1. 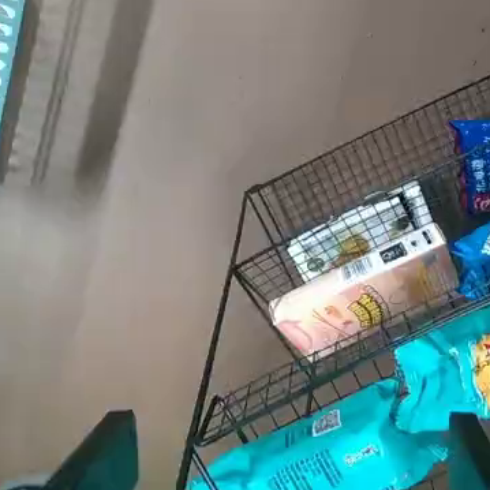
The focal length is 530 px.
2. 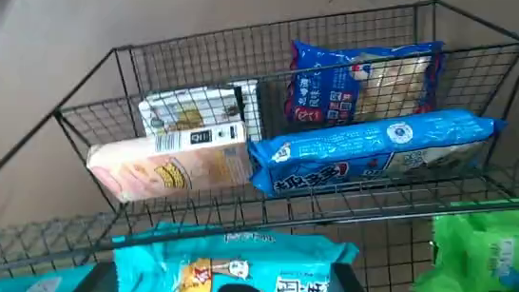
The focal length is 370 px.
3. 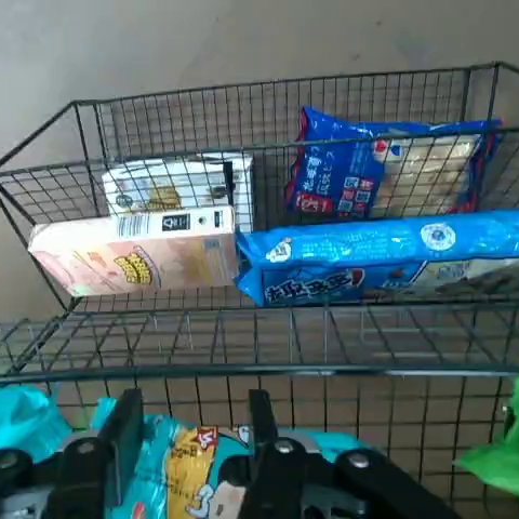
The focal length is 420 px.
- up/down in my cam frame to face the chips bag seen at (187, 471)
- down
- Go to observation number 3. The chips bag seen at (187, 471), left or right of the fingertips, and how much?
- 0.3 centimeters left
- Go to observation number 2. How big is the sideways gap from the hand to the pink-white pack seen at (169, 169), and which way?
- 6.9 centimeters left
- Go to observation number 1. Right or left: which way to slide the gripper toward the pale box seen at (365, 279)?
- right
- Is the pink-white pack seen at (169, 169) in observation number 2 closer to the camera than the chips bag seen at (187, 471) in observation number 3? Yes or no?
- no
